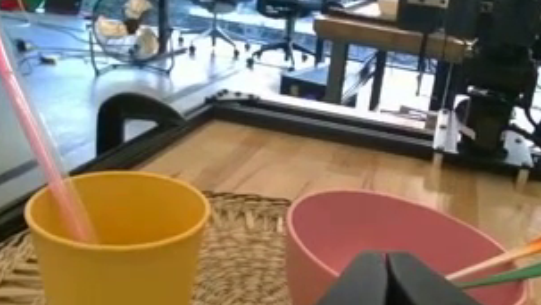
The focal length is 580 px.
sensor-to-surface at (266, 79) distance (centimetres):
434.3
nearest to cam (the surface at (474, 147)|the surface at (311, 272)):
surface at (311, 272)
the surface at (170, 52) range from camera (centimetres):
475.9
